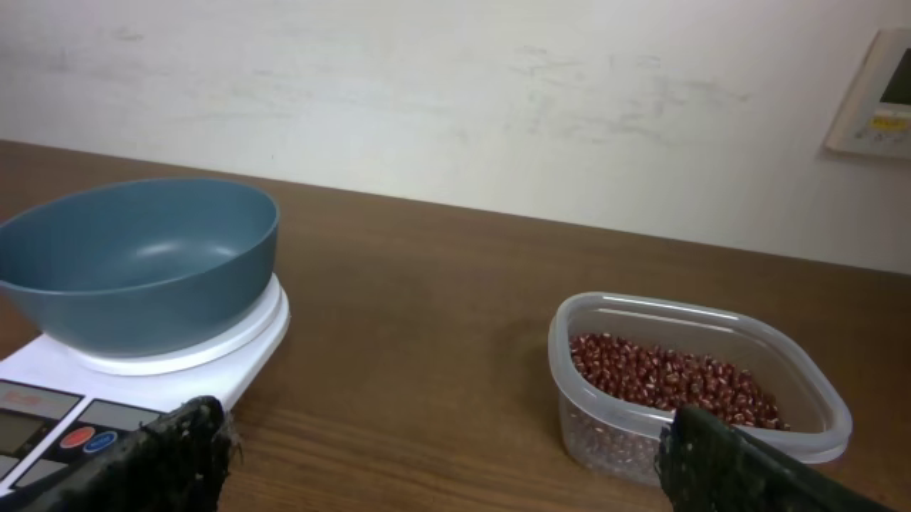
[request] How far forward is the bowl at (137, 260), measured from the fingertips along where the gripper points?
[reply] I'd say 26.1 centimeters.
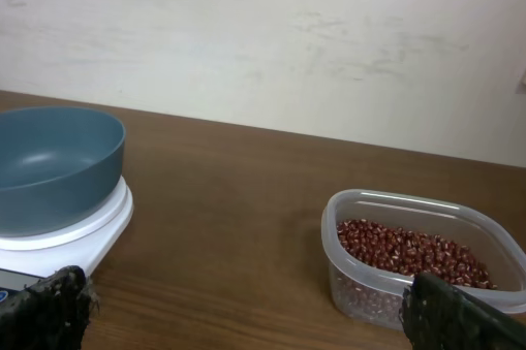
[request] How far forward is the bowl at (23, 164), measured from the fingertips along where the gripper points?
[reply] I'd say 26.3 centimeters.
